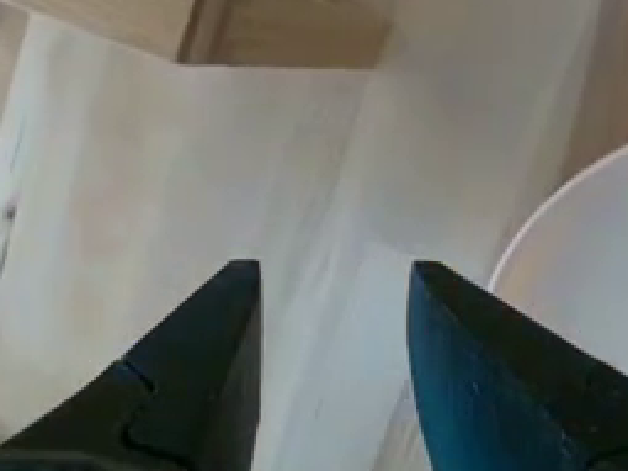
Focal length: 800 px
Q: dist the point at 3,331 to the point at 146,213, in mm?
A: 100 millimeters
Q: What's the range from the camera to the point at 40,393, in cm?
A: 37.8 centimeters
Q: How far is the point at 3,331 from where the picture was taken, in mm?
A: 379 millimeters
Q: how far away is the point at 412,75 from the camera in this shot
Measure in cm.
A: 30.0 centimeters
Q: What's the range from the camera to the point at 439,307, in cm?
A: 9.3 centimeters
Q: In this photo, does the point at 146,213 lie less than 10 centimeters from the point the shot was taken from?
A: No
